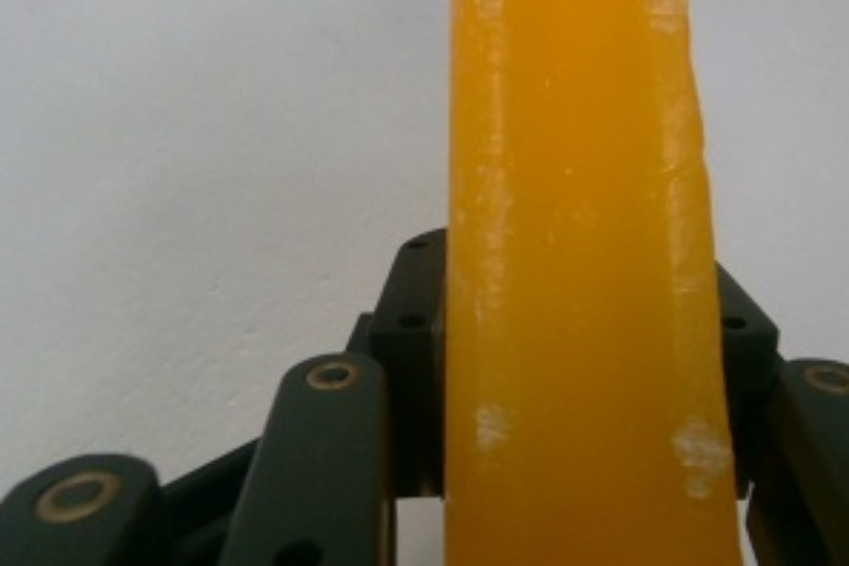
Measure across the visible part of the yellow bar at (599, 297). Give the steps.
True size: about 3.4 cm
Edge pixels: (447, 297), (716, 297)
Size in pixels = 716 - 447 = 269 px
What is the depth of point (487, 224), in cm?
7.9
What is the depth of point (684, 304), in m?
0.08
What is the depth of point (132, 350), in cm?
15.8
